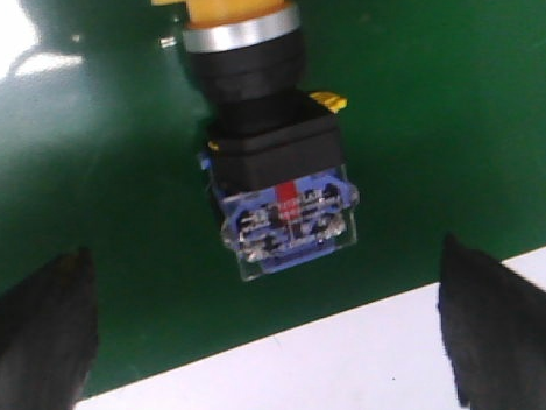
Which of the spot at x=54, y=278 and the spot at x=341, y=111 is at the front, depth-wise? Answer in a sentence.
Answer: Between the spot at x=54, y=278 and the spot at x=341, y=111, the lens is nearest to the spot at x=54, y=278.
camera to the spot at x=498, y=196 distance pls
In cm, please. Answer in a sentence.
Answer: Relative to the camera, the spot at x=498, y=196 sits at a depth of 20.5 cm.
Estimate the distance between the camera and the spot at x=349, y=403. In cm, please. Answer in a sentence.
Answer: The depth at the spot at x=349, y=403 is 29.4 cm.
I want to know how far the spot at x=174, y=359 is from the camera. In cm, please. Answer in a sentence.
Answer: The camera sees the spot at x=174, y=359 at a depth of 19.3 cm.
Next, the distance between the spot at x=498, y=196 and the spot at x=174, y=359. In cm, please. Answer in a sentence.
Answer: Measured point to point, the spot at x=498, y=196 and the spot at x=174, y=359 are 12.5 cm apart.
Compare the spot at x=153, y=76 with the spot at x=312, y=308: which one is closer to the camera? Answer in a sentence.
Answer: Out of the spot at x=153, y=76 and the spot at x=312, y=308, closest to the camera is the spot at x=153, y=76.
